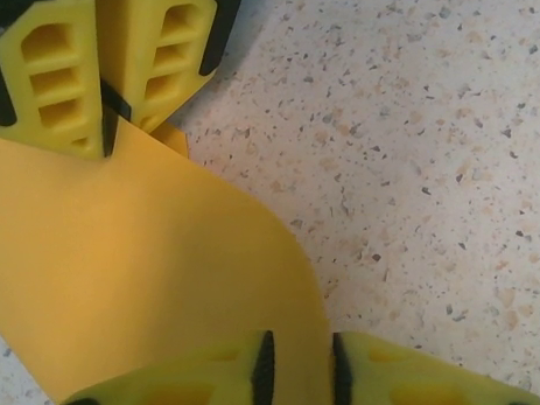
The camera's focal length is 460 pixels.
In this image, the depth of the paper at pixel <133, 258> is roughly one hundred forty-three millimetres.
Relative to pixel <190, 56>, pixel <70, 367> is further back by thirty-one millimetres.
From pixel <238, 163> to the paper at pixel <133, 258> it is forty-four millimetres.
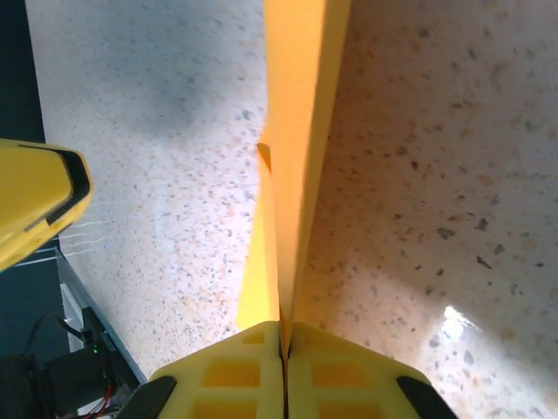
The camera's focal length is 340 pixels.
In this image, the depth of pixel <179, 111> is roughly one hundred ninety-eight millimetres.
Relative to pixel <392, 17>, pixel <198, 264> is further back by one hundred fourteen millimetres.
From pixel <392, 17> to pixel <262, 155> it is seventy-two millimetres.
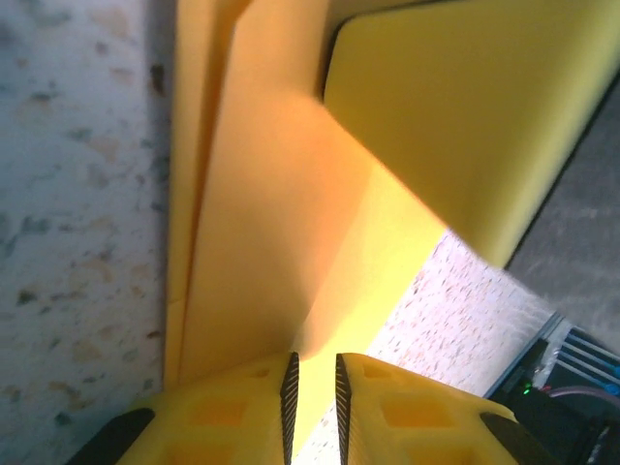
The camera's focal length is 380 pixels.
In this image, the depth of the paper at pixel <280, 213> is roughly seventy-two millimetres.
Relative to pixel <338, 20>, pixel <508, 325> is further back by two hundred eleven millimetres.
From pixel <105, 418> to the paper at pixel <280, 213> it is forty-six millimetres.
